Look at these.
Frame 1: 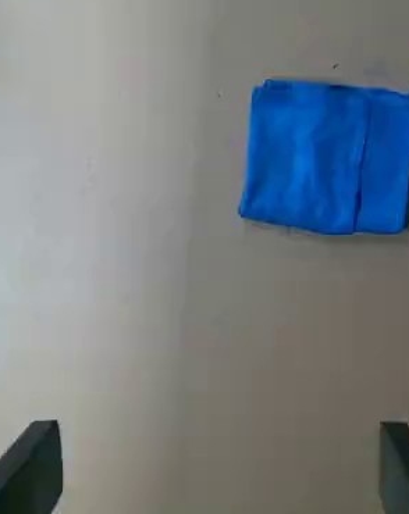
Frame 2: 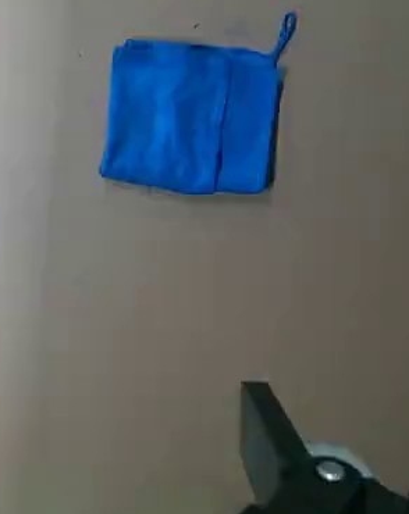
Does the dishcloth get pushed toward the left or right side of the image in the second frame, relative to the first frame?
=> left
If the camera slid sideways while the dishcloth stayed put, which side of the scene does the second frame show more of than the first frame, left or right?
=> right
